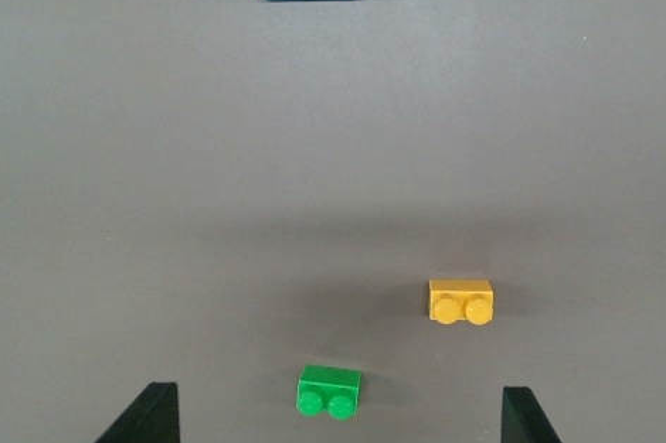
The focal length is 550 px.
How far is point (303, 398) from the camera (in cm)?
55.4
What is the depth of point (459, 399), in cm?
60.6
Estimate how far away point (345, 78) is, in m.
0.55
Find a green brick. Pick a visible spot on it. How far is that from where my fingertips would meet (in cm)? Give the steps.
Where the fingertips would meet: pixel (342, 397), depth ≈ 16.4 cm
Green brick: pixel (326, 388), depth ≈ 56.4 cm
Forward = object depth - fingertip depth = 56.4 - 16.4 = 40.0 cm
Right of the fingertips ≈ -4.2 cm
Down from the fingertips ≈ 14.2 cm
Total distance = sqrt(forward^2 + right^2 + down^2) = sqrt(40.0^2 + (-4.2)^2 + 14.2^2) = 42.7 cm
